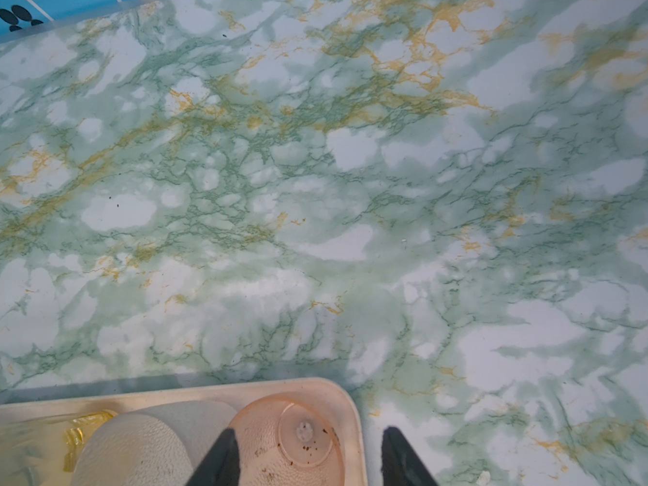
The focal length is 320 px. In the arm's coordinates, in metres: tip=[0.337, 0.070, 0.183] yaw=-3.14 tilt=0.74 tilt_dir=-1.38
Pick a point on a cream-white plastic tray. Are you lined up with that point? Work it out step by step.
Cream-white plastic tray: pixel (316, 390)
Going straight down, the gripper lands at: (340, 388)
Error right in the image ≈ -0.019 m
Error up in the image ≈ -0.003 m
Image right, in the arm's axes = (cos(yaw), sin(yaw)) = (cos(-3.14), sin(-3.14)) = (-1.000, -0.002)
Image up, in the arm's axes = (-sin(yaw), cos(yaw)) = (0.002, -1.000)
Move = error right · image right + error up · image up = -0.019 · (-1.000, -0.002) + (-0.003) · (0.002, -1.000) = (0.019, 0.003) m
Goal = tip + move = (0.337, 0.070) + (0.019, 0.003) = (0.356, 0.073) m
Length of the move = √(0.019² + 0.003²) = 0.019 m
Lined up (within 0.02 m)? 0.019 < 0.02, so yes
